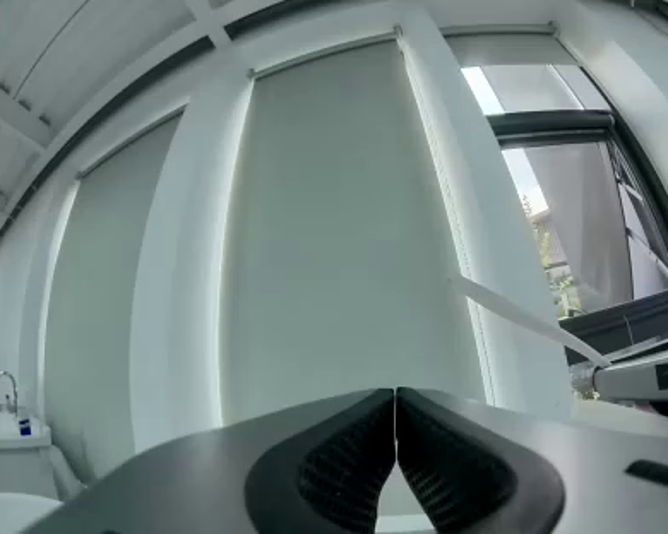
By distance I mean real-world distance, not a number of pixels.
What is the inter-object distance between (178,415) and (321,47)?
1.707 metres

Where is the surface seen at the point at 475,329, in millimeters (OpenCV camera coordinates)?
(357, 165, 587)

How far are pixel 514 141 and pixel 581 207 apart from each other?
16.69 inches

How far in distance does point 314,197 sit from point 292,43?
1002 millimetres

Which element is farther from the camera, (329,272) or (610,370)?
(329,272)

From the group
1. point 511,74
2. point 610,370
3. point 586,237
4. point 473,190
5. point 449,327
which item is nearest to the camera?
point 610,370

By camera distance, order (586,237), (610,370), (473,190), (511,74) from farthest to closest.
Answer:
1. (511,74)
2. (586,237)
3. (473,190)
4. (610,370)

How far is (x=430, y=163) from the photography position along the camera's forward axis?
0.772m

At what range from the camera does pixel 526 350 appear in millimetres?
370

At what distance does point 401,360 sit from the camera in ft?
2.130

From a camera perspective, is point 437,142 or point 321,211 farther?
point 321,211

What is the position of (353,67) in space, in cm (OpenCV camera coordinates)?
(5.1, -95.6, 106.6)

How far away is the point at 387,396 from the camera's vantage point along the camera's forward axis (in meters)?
0.097

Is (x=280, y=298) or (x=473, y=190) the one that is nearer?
(x=473, y=190)

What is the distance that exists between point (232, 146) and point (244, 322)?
2.625 ft

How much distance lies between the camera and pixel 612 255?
0.687 meters

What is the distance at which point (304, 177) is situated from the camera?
947mm

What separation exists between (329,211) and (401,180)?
10.16 inches

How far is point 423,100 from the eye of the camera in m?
0.788

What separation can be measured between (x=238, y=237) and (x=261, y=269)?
18.1 cm

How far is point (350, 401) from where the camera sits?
97 millimetres

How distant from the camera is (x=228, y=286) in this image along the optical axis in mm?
927

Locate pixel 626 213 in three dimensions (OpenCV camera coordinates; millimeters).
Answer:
(1218, -240, 652)
